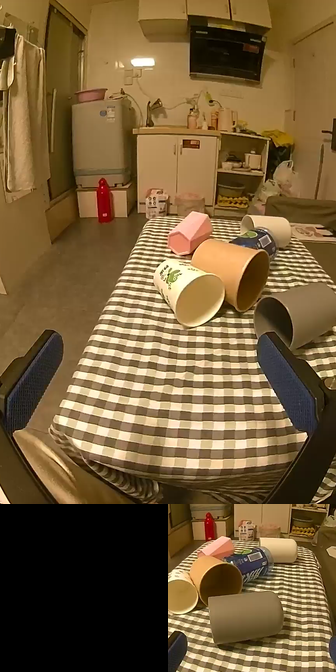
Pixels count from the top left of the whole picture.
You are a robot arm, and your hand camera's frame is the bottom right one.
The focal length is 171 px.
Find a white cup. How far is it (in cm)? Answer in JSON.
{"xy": [278, 550], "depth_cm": 44.3}
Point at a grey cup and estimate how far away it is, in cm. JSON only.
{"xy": [245, 617], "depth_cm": 22.1}
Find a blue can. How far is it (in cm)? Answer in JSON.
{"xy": [253, 564], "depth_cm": 36.3}
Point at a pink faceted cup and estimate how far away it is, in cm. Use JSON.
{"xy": [217, 547], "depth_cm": 44.2}
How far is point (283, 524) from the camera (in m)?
2.007
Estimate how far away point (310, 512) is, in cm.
205.1
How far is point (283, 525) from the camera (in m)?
2.019
